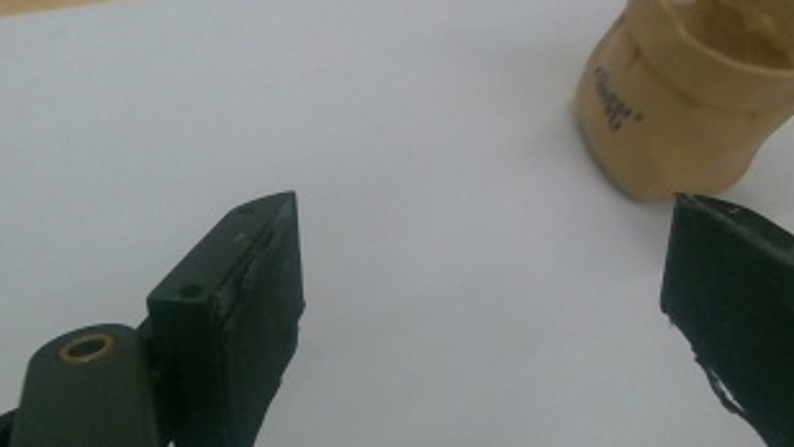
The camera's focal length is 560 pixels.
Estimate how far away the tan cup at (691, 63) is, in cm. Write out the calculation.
True size ≈ 7.2 cm
Edge pixels: (626, 7), (769, 131)
Apparent size = √((769 - 626)² + (131 - 7)²) = 189 px
Depth = focal length · true size / apparent size = 560 · 7.2 / 189 = 21.3 cm
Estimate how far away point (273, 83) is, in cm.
26.3
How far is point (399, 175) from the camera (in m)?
0.24
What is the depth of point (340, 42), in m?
0.29
